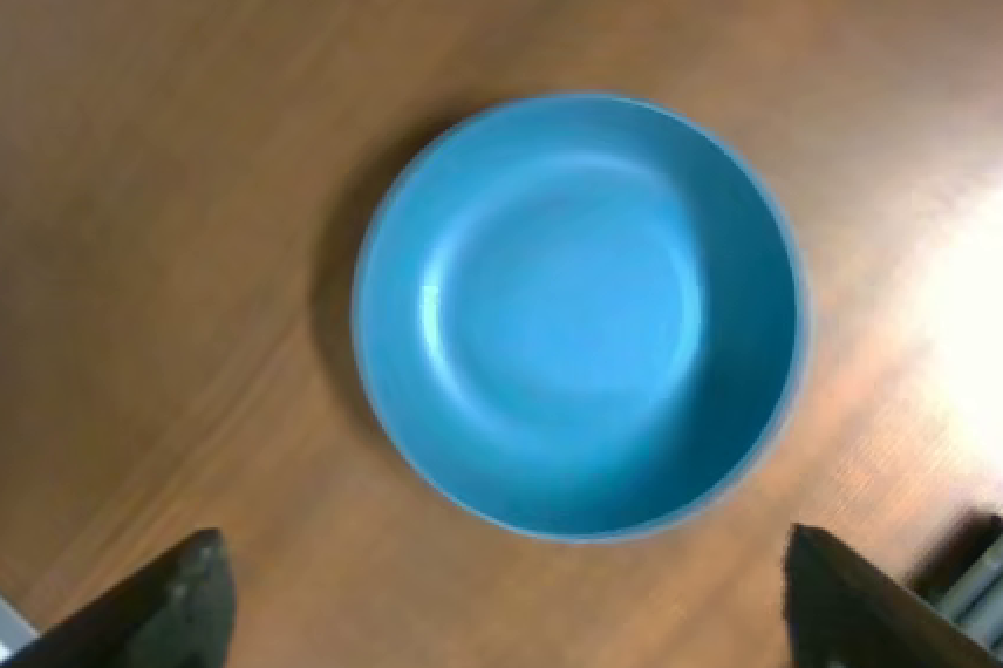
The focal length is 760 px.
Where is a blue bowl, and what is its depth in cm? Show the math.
Pixel: (580, 298)
Edge pixels: (352, 317), (804, 317)
Size in the image = 804 - 352 = 452 px
Actual size ~ 21.2 cm
Depth = focal length * actual size / size in the image = 760 * 21.2 / 452 = 35.6 cm
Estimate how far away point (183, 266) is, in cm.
41.9
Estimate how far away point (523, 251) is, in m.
0.391
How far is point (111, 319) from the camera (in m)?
0.427
